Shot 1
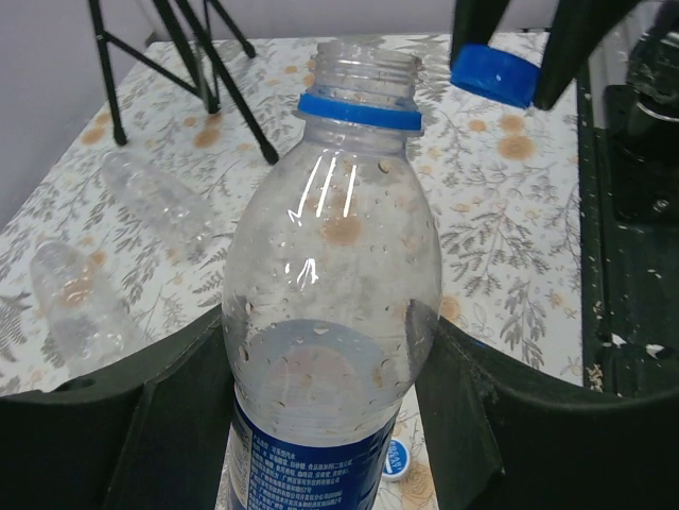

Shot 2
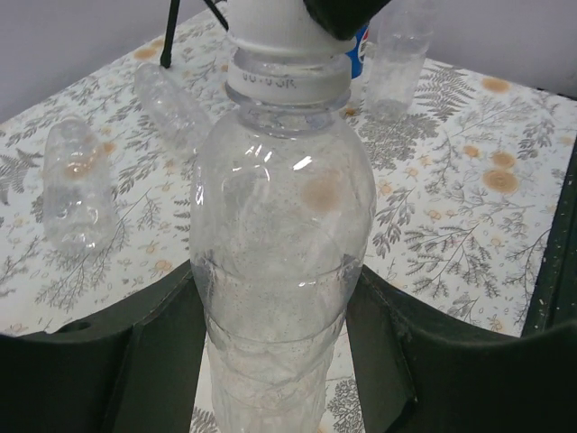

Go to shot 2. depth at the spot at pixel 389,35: 42 centimeters
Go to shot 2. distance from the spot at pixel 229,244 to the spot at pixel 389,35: 42 centimeters
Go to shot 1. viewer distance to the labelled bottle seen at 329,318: 9 centimeters
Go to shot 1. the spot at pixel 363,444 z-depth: 11 centimeters
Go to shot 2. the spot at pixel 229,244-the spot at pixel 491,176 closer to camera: The spot at pixel 229,244
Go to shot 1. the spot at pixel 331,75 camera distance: 9 centimeters
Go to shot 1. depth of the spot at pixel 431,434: 12 centimeters
